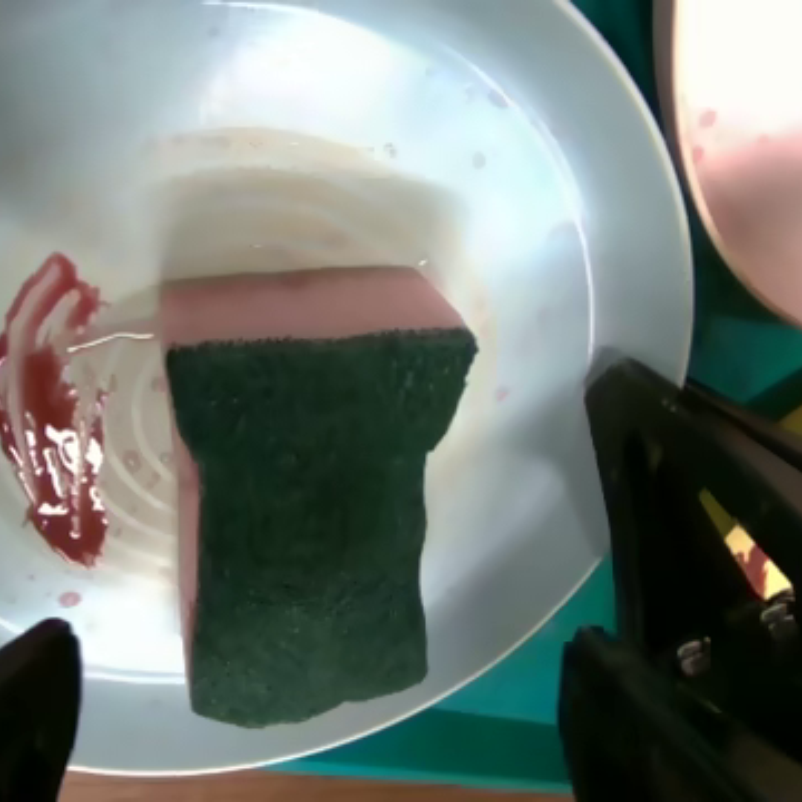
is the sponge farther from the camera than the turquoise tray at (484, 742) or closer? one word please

Closer.

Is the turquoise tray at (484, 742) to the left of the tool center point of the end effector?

No.

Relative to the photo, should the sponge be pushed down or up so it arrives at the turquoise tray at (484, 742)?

Down.

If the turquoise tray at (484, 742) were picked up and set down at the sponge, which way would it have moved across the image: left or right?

Left.

